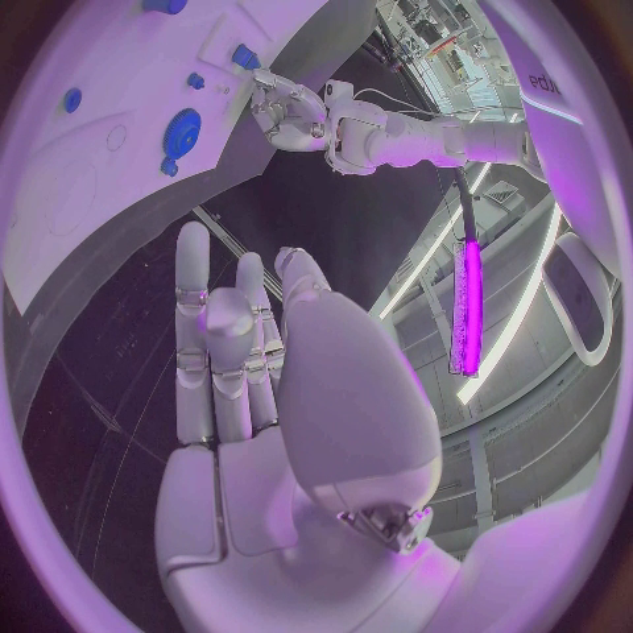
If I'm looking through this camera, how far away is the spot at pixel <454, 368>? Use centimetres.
43.8 cm, roughly.
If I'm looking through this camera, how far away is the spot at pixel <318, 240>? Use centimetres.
122.5 cm, roughly.
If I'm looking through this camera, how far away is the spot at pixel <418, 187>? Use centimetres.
109.1 cm, roughly.
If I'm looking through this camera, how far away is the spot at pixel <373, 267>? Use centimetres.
136.6 cm, roughly.
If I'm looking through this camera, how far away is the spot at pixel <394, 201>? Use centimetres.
113.1 cm, roughly.
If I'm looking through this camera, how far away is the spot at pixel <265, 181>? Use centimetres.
99.4 cm, roughly.
